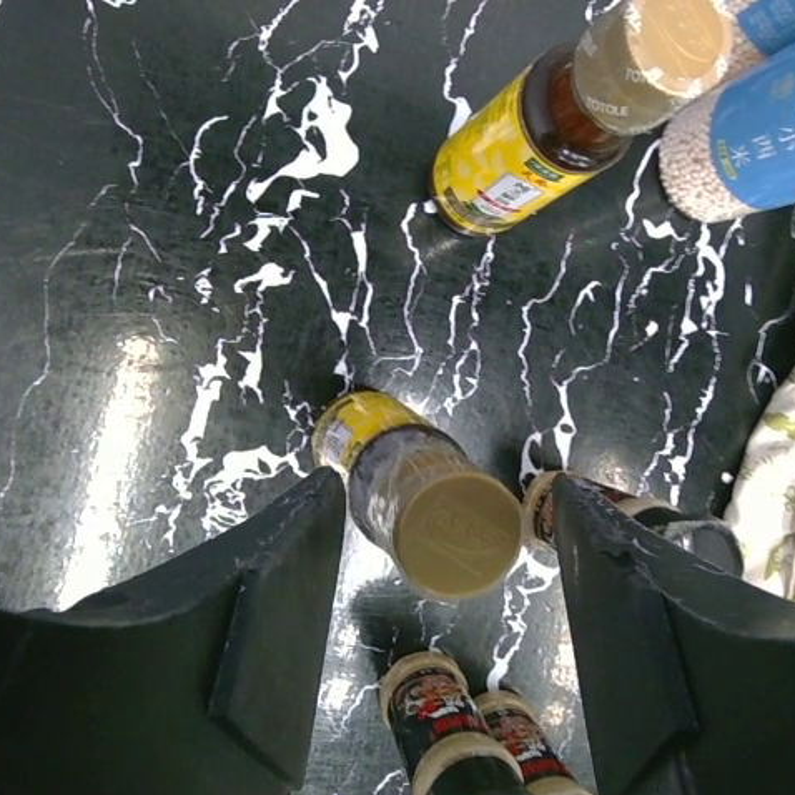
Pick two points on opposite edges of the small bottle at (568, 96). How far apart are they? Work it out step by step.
True size ≈ 3.6 cm
Edge pixels: (539, 58), (618, 159)
Size in the image = sqrt((618 - 539)^2 + (159 - 58)^2) = 128 px
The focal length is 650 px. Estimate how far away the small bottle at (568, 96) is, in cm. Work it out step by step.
Distance from the camera = focal length * true size / size in the image = 650 * 3.6 / 128 = 18.3 cm
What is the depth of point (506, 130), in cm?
19.7
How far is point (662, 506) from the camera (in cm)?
23.3
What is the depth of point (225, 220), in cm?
25.9
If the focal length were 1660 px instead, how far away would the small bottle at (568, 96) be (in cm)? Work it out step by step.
Distance from the camera = focal length * true size / size in the image = 1660 * 3.6 / 128 = 46.7 cm
